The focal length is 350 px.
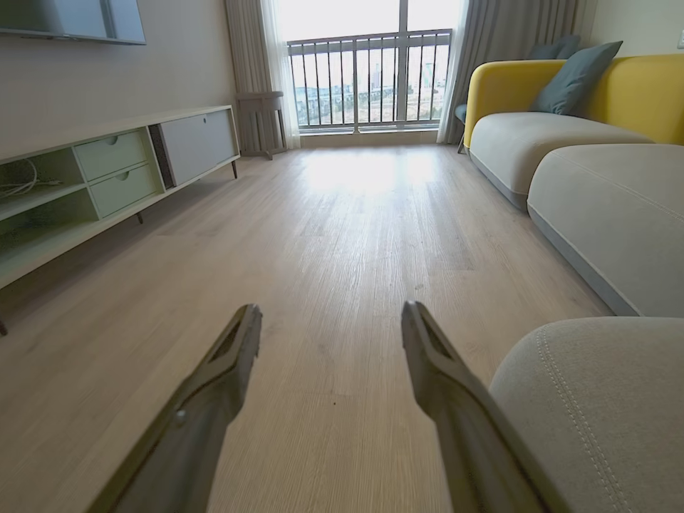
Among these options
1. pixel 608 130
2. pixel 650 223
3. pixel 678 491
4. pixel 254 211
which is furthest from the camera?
pixel 254 211

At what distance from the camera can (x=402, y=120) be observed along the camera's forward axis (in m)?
3.728

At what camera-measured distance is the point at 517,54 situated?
10.282ft

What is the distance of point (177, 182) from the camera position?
1882 millimetres

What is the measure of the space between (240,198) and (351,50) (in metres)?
2.231

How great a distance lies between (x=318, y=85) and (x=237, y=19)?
95.7 centimetres

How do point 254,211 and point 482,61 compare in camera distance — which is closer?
point 254,211

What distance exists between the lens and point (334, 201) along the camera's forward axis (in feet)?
6.775

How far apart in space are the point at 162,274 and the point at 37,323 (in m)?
0.423

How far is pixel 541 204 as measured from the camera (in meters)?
1.392

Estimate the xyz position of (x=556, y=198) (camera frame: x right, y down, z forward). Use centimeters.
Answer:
(75.5, -20.5, 126.4)

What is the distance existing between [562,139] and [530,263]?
0.638 metres

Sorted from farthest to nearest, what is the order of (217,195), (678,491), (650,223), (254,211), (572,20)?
(572,20)
(217,195)
(254,211)
(650,223)
(678,491)

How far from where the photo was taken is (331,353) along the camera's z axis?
36.67 inches

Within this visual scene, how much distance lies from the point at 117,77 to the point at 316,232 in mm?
1453

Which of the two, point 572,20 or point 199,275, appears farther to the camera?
point 572,20

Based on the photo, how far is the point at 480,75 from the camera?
2.490m

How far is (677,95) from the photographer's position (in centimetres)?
142.4

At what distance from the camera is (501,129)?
6.489 feet

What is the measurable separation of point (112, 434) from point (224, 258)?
82.6 cm

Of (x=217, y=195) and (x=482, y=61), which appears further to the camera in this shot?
(x=482, y=61)

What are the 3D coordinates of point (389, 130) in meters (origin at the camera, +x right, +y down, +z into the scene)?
(0.485, -1.303, 3.645)

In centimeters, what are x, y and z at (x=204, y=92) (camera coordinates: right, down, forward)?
(-109.9, -130.9, 274.5)
